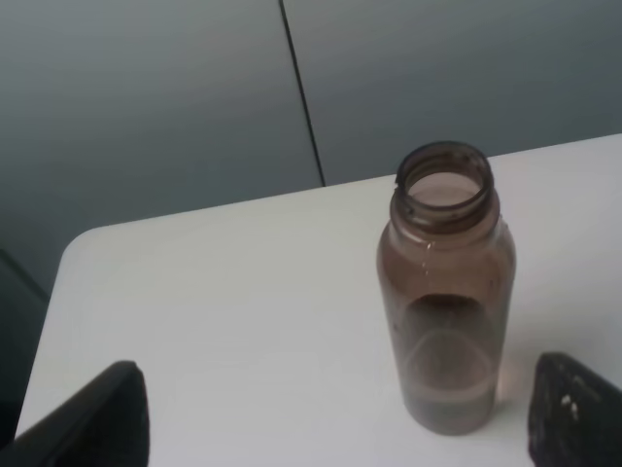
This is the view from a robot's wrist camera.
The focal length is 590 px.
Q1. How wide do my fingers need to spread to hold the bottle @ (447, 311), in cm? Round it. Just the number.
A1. 6

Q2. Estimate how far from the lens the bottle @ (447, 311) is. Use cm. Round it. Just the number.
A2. 27

